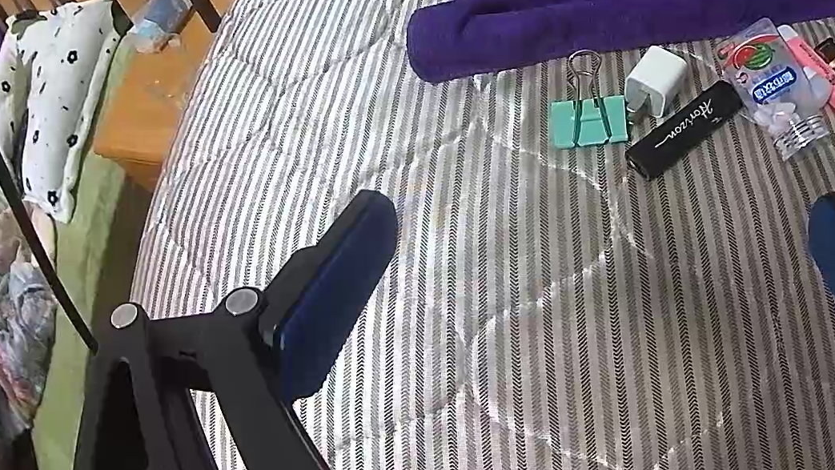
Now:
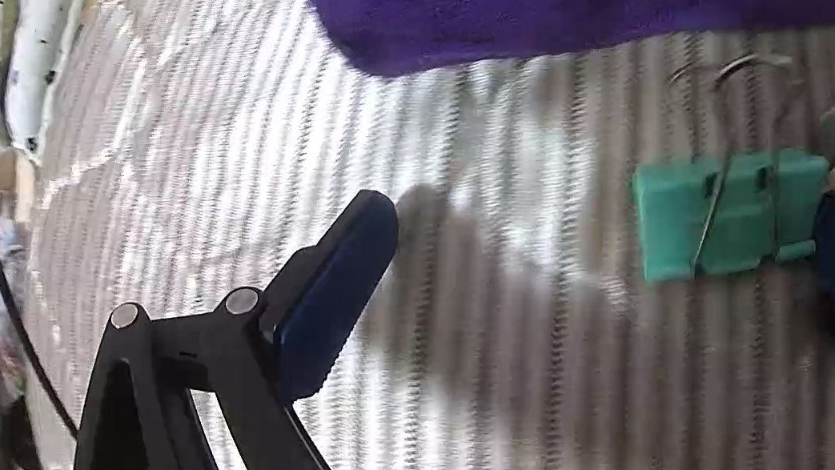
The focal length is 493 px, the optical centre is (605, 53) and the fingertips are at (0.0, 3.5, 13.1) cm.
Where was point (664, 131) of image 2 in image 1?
[557, 94]
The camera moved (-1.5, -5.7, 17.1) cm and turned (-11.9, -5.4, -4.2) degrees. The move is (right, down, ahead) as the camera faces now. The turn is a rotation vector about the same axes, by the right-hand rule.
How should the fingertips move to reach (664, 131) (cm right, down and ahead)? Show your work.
Match in image 1: (557, 94)
Lens distortion: small
Without the rotation = (557, 94) rotated by (11.9, 5.4, 4.2) degrees = (605, -11)
Disparity in y = -11 - 131 = -142 px
Pixels from centre = -11 - 53 = -64 px
Depth = (focal length × move down - pixels from centre × move ahead) / disparity = (493 × (-5.7) - (-64) × 17.1) / (-142) = (-2810.1 - (-1094.4)) / (-142) = -1715.7 / (-142) = 12.1 cm
Right of the camera = (x - centre x) × depth / focal length = (664 - 605) × 12.1 / 493 = 1.4 cm
Down from the camera = (y - centre y) × depth / focal length = (131 - 53) × 12.1 / 493 = 1.9 cm
From the fingertips = (right, down, depth) - fingertips = (1.4, 1.9, 12.1) - (0.0, 3.5, 13.1) = (1.4, -1.6, -1.0) cm
If I closed now, would that point be between the fingertips? maybe
